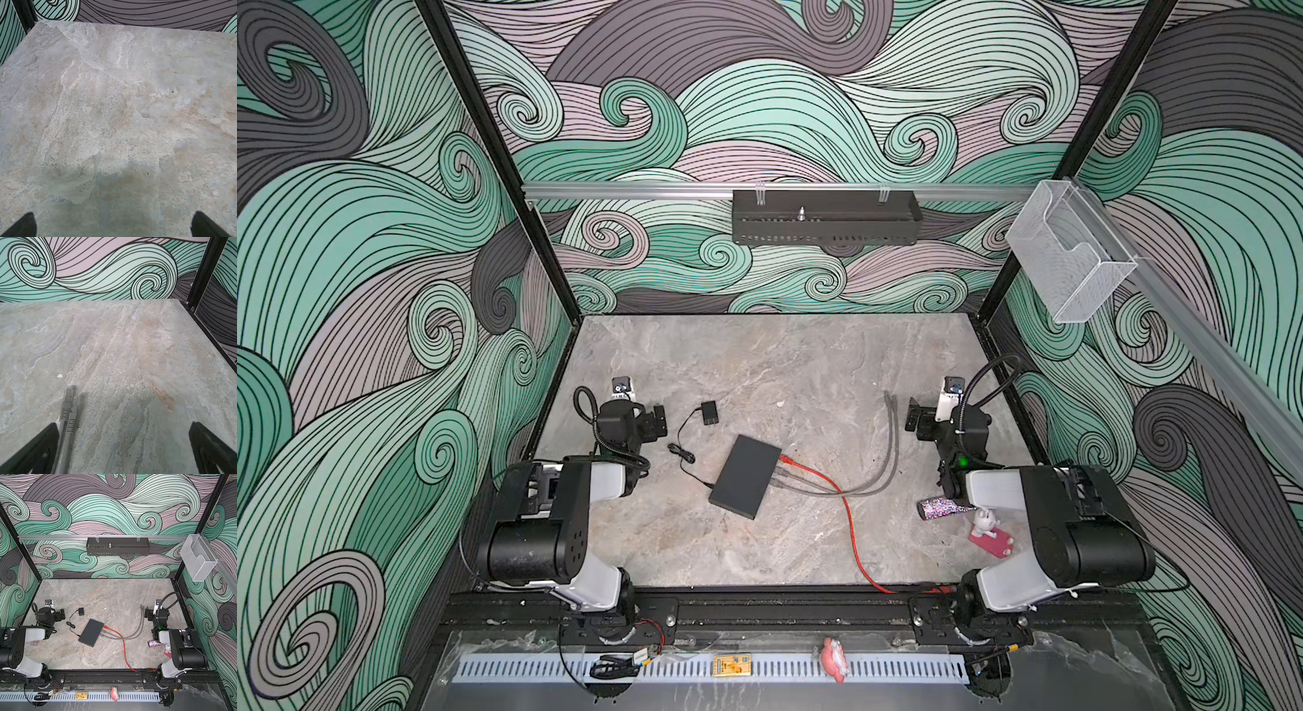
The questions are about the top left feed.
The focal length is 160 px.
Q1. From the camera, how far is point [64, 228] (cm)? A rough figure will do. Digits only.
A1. 14

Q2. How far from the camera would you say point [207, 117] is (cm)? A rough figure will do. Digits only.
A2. 22

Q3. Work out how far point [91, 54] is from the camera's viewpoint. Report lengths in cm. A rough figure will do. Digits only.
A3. 30

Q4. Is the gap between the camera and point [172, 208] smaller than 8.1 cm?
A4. no

